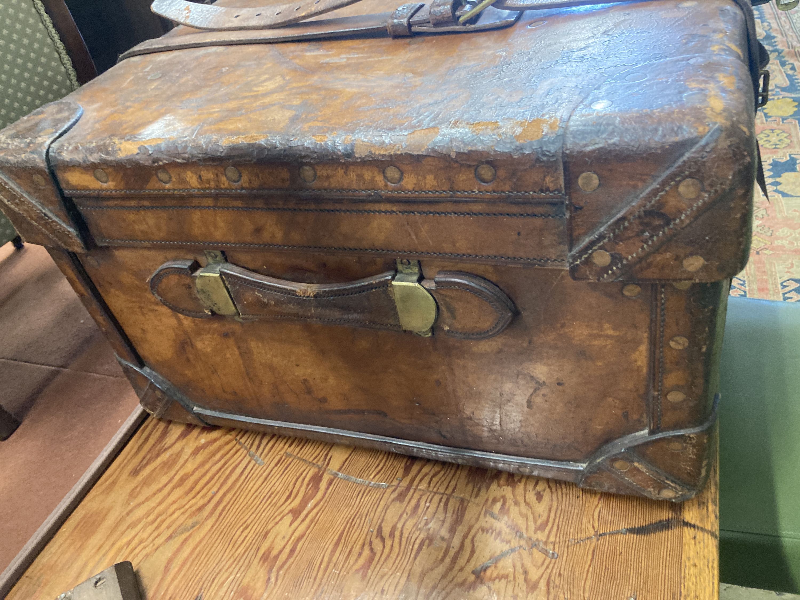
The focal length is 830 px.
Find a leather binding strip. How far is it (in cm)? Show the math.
Position in the image: (345, 227)
Opposite edges: (85, 219), (565, 235)
Span in the image = sqrt((565 - 85)**2 + (235 - 219)**2) = 480 px
Actual span ~ 34.4 cm
Depth = focal length * actual span / span in the image = 830 * 34.4 / 480 = 59.5 cm
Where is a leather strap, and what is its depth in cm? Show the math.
Position in the image: (330, 29)
Opposite edges: (119, 58), (519, 16)
Span in the image = sqrt((519 - 119)**2 + (58 - 16)**2) = 402 px
Actual span ~ 36.6 cm
Depth = focal length * actual span / span in the image = 830 * 36.6 / 402 = 75.6 cm
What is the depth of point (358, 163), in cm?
56.0
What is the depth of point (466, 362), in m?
0.653
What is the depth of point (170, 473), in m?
0.795
